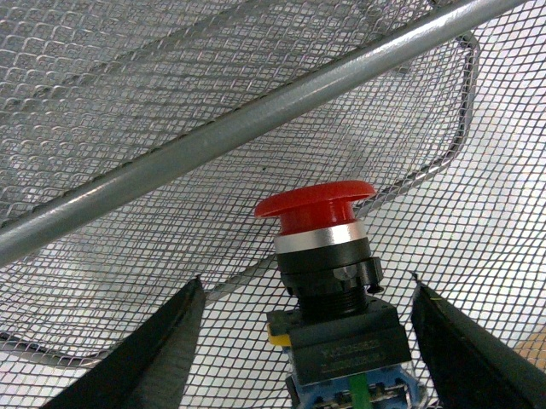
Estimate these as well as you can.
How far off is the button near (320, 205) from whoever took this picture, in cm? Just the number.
10.0

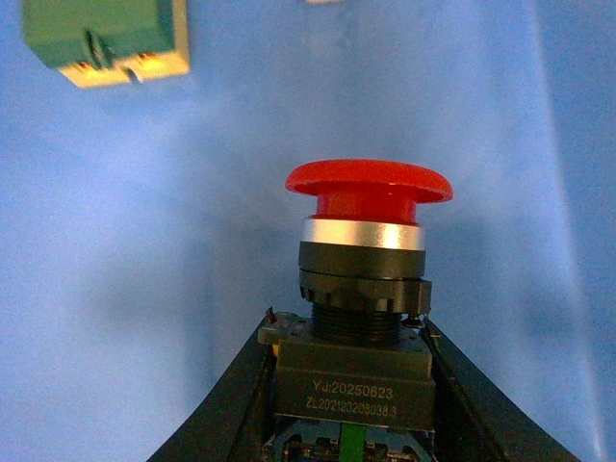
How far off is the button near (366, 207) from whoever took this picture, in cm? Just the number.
7.9

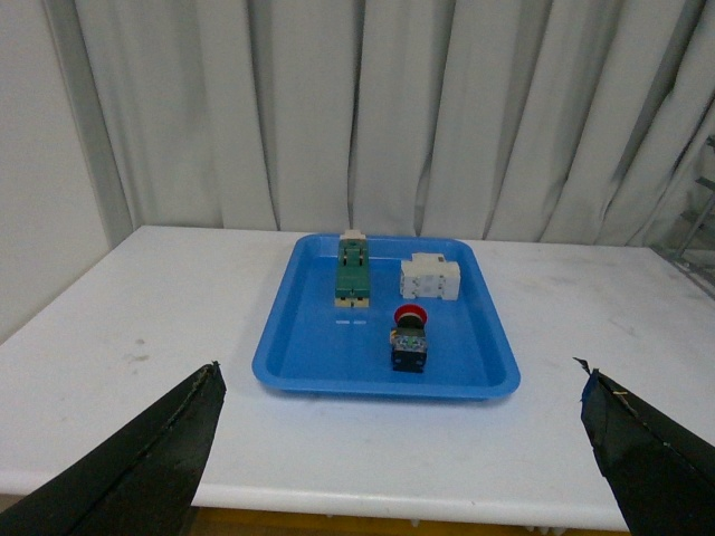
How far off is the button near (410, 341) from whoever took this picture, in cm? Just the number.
46.6

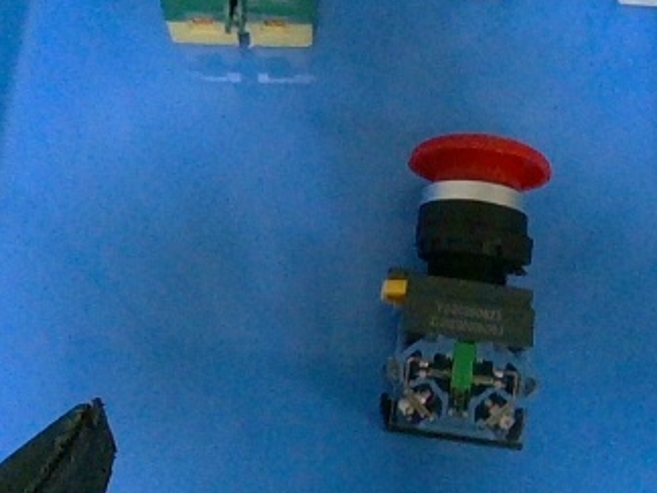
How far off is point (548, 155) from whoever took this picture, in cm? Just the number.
24.0

